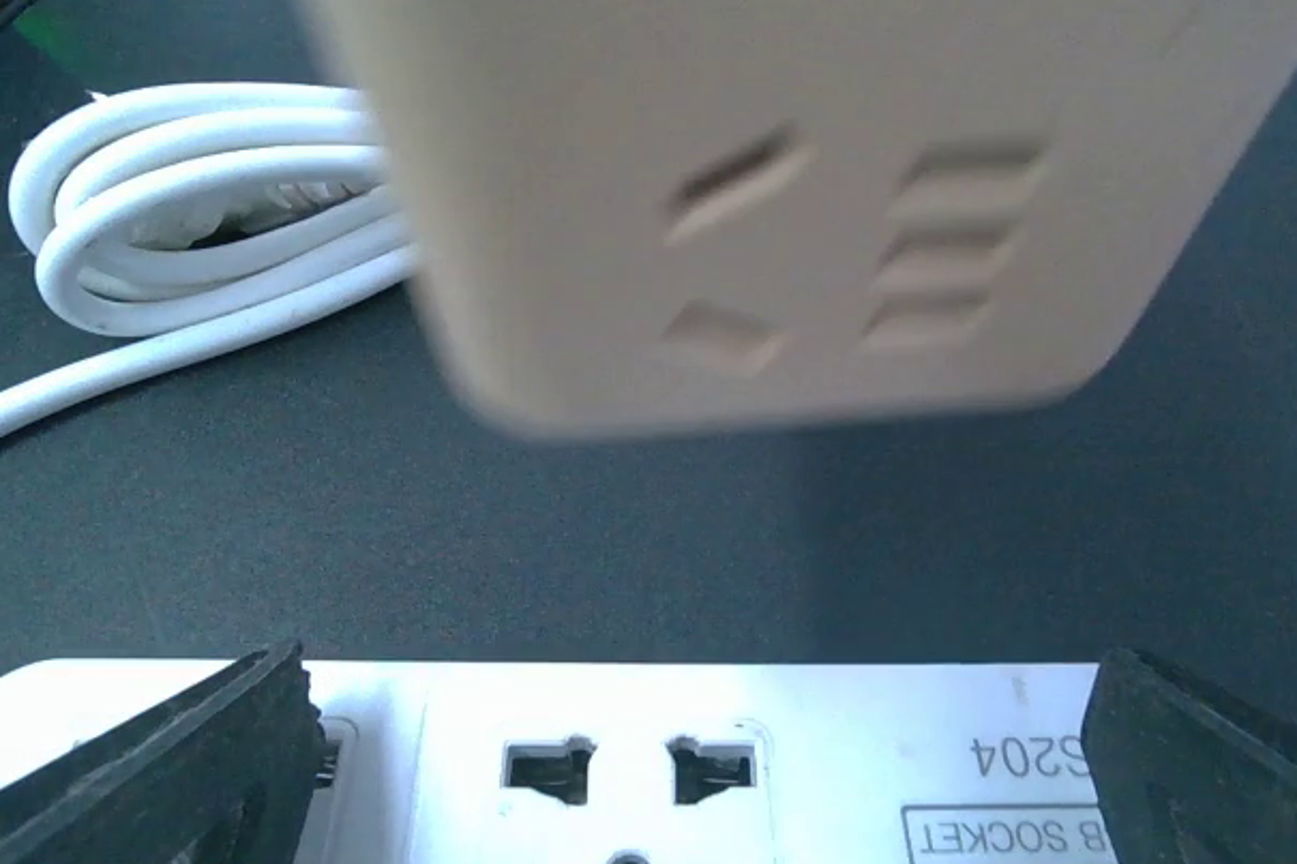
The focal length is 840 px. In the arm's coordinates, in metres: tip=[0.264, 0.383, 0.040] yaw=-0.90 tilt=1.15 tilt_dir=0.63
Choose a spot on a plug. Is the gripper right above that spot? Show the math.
Plug: at (815, 125)
Spot straight below the gripper: (701, 697)
Error right in the picture ≈ -0.002 m
Error up in the picture ≈ 0.001 m
Picture right, in the arm's axes = (cos(yaw), sin(yaw)) = (cos(-0.90), sin(-0.90)) = (0.622, -0.783)
Picture up, in the arm's axes = (-sin(yaw), cos(yaw)) = (0.783, 0.622)
Move = error right × picture right + error up × picture up = -0.002 × (0.622, -0.783) + 0.001 × (0.783, 0.622) = (0.000, 0.002) m
Goal = tip + move = (0.264, 0.383) + (0.000, 0.002) = (0.264, 0.385) m
Length of the move = √(0.000² + 0.002²) = 0.002 m
Lined up (within 0.02 m)? 0.002 < 0.02, so yes
